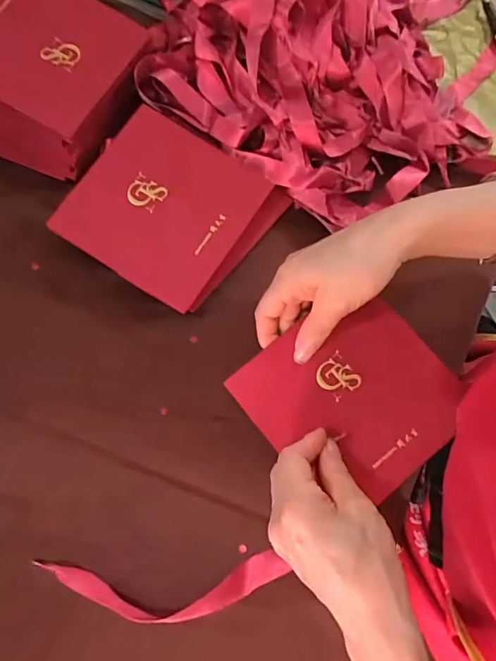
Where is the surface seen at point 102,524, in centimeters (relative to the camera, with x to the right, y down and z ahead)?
(-10.8, 14.4, 32.8)

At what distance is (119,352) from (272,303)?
138 millimetres

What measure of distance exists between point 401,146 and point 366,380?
0.22 m

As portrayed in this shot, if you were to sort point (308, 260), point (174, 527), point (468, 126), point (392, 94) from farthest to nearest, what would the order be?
point (468, 126) > point (392, 94) > point (174, 527) > point (308, 260)

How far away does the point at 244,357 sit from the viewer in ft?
1.21

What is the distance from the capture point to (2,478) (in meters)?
0.34

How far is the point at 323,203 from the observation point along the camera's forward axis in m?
0.39

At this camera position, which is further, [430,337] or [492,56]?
[492,56]

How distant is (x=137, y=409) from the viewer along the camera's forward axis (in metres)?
0.35

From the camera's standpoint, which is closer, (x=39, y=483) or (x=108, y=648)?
(x=108, y=648)

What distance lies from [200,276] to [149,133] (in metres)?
0.14

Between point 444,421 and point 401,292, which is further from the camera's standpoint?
point 401,292

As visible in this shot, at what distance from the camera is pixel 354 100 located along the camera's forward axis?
0.41m

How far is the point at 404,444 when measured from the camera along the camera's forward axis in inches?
12.76

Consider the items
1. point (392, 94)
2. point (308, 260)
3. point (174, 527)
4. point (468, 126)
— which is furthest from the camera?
point (468, 126)

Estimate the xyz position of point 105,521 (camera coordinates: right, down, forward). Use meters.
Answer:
(-0.106, 0.143, 0.329)

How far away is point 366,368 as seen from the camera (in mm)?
331

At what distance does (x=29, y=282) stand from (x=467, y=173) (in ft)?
1.37

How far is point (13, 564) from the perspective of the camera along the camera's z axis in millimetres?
319

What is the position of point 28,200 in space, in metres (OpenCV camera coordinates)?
(-0.203, -0.120, 0.408)

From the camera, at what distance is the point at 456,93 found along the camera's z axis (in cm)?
41.6

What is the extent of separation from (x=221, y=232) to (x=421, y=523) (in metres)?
0.28

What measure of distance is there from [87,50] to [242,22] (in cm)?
15.5
